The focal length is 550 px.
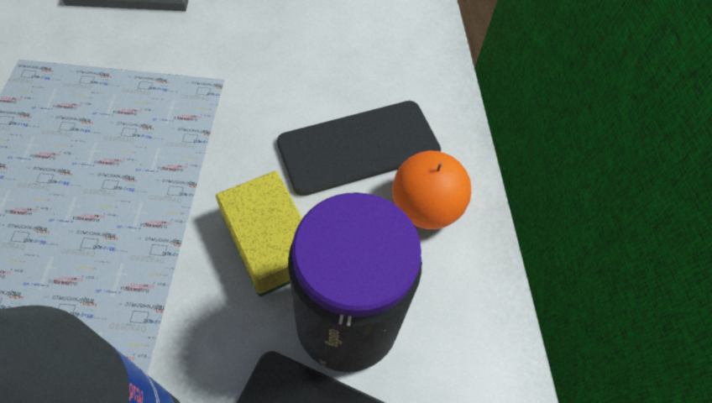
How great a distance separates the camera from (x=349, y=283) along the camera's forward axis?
0.312 m

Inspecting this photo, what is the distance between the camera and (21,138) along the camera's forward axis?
51.7 centimetres

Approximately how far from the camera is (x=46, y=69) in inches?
22.04

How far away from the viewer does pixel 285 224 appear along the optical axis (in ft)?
1.458

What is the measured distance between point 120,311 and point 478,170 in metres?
0.336

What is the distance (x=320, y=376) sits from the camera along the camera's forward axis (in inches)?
16.43

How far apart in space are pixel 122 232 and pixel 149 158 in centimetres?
7.8

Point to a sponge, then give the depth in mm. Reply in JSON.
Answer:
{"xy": [261, 228], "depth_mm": 442}

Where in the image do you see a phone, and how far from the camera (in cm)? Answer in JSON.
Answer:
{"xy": [354, 147], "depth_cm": 52.3}

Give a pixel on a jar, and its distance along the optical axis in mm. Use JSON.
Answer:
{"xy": [353, 279], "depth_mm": 313}

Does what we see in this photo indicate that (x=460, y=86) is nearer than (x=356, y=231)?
No

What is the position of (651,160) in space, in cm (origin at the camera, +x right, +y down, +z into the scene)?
(43.6, -6.0, 81.9)

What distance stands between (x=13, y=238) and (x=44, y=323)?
0.953 ft

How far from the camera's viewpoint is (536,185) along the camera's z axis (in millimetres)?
1232

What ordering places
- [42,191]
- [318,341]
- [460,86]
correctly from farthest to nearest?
1. [460,86]
2. [42,191]
3. [318,341]

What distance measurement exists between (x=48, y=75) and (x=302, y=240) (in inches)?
15.42

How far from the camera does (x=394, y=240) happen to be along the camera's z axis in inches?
12.85

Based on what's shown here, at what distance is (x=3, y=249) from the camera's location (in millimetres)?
462

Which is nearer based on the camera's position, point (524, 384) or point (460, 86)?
point (524, 384)

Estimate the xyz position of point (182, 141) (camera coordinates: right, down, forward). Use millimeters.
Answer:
(-164, -57, 525)
